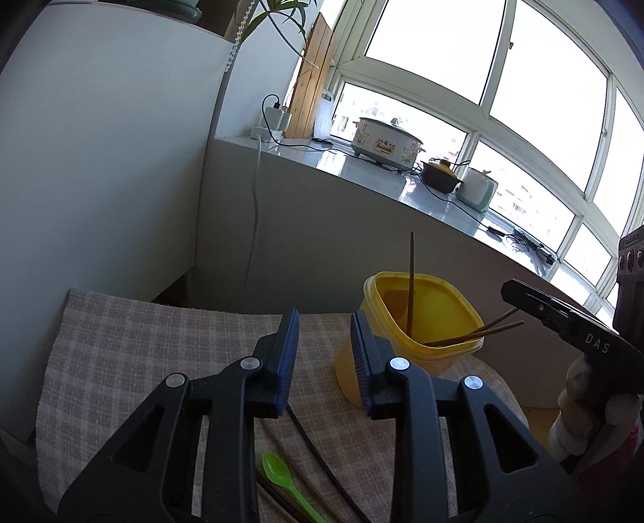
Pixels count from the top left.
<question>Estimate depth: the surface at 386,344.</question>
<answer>Looks like 8.8cm.</answer>
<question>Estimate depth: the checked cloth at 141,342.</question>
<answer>Looks like 21.6cm.</answer>
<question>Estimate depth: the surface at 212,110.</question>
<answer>Looks like 36.5cm.</answer>
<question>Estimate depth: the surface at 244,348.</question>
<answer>Looks like 27.3cm.</answer>
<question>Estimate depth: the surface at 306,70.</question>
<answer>Looks like 58.6cm.</answer>
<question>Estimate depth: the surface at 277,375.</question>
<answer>Looks like 7.1cm.</answer>
